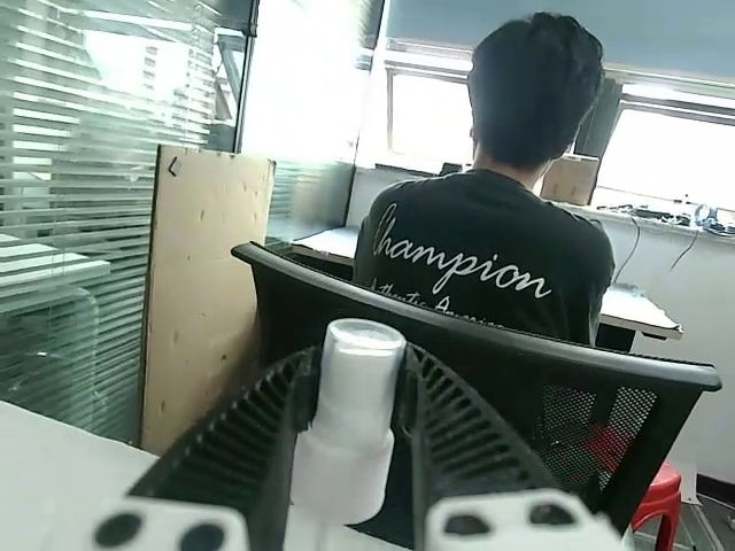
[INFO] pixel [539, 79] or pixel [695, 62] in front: pixel [539, 79]
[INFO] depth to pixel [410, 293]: 0.774m
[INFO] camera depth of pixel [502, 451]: 0.093m
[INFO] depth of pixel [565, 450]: 0.536m
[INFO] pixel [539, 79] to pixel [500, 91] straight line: 0.056m
